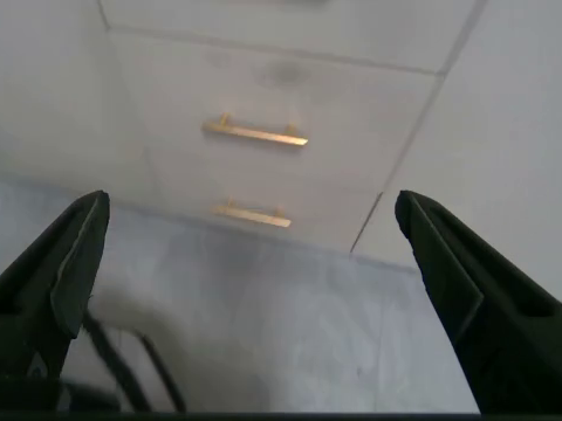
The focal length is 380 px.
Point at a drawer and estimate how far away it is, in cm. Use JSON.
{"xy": [351, 105], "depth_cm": 46.9}
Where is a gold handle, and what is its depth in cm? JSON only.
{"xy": [287, 138], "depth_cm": 52.7}
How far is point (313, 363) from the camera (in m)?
0.767
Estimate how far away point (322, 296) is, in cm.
82.2
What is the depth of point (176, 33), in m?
0.452
